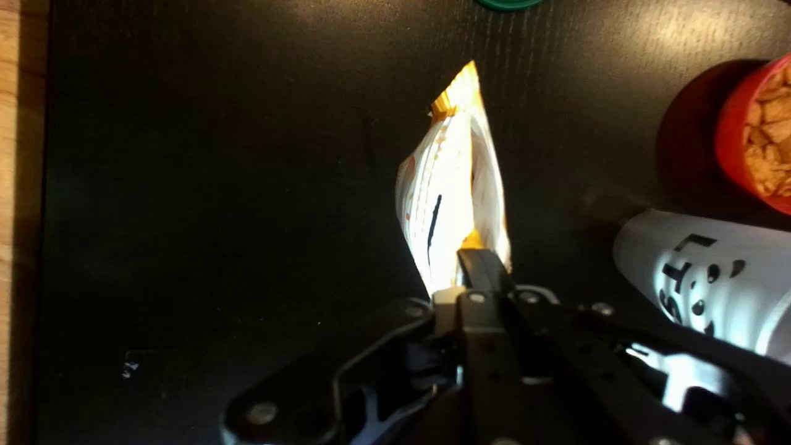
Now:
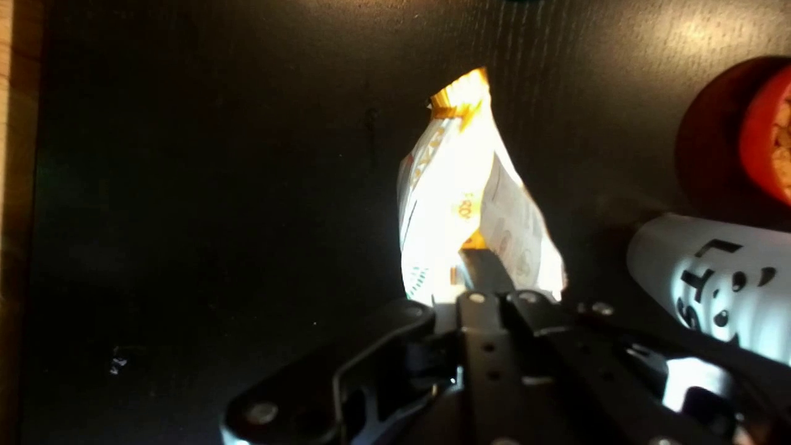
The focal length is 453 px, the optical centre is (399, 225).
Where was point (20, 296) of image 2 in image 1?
[31, 306]
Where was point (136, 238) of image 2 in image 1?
[144, 246]
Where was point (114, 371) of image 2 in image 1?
[126, 374]
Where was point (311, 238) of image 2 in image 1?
[313, 242]
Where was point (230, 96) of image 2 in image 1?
[232, 108]
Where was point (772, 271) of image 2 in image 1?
[742, 263]
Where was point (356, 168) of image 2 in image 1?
[354, 174]
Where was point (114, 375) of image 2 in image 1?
[126, 378]
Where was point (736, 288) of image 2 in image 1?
[711, 279]
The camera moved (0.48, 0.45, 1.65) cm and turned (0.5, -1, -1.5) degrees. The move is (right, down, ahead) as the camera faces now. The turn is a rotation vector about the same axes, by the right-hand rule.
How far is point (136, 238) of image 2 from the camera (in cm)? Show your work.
Match in image 1: (144, 246)
Lens distortion: small
Corrected for the turn = (144, 246) rotated by (-0.5, 1, 1.5) degrees = (154, 243)
Shift in x = 154 - 136 = 18 px
Pixels from centre = 154 - 399 = -245 px
Depth = (focal length * move right - pixels from centre * move ahead) / shift = (453 * 0.48 - (-245) * 1.65) / 18 = (217.44 - (-404.25)) / 18 = 621.69 / 18 = 34.5 cm
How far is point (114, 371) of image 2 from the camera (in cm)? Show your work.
Match in image 1: (126, 374)
Lens distortion: small
Corrected for the turn = (126, 374) rotated by (-0.5, 1, 1.5) degrees = (132, 370)
Shift in x = 132 - 114 = 18 px
Pixels from centre = 132 - 399 = -267 px
Depth = (focal length * move right - pixels from centre * move ahead) / shift = (453 * 0.48 - (-267) * 1.65) / 18 = (217.44 - (-440.55)) / 18 = 657.99 / 18 = 36.6 cm
